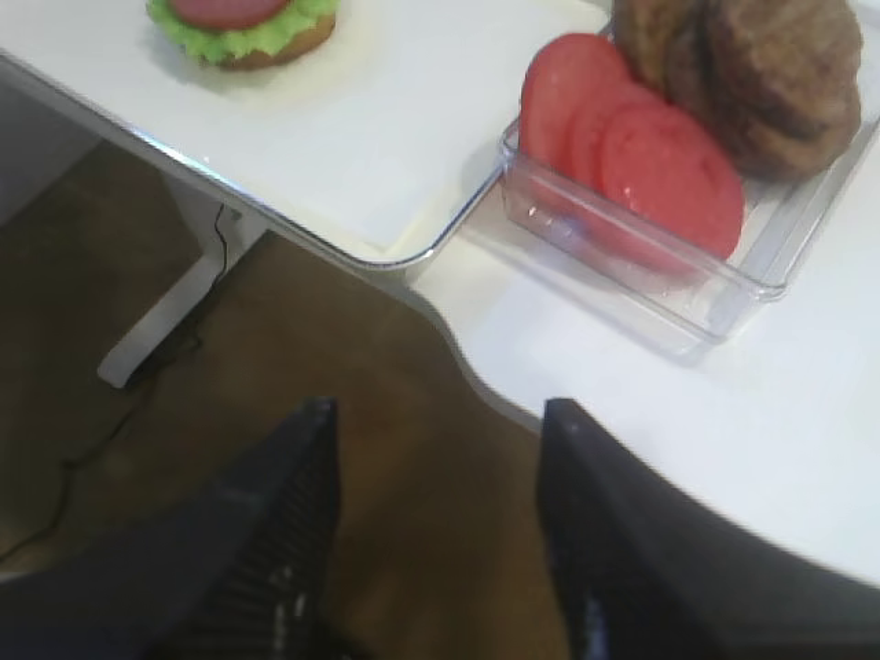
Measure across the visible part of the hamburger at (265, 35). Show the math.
Physical size ≈ 8.8 cm
Opposite edges: (165, 35), (330, 35)
Size in pixels = 330 − 165 = 165 px
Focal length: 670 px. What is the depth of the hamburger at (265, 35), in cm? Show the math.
Distance from the camera = focal length × physical size ÷ size in pixels = 670 × 8.8 ÷ 165 = 35.7 cm
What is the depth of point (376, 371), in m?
1.131
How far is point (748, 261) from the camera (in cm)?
32.0
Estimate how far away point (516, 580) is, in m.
0.965
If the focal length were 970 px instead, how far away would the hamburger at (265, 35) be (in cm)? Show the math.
Distance from the camera = focal length × physical size ÷ size in pixels = 970 × 8.8 ÷ 165 = 51.7 cm
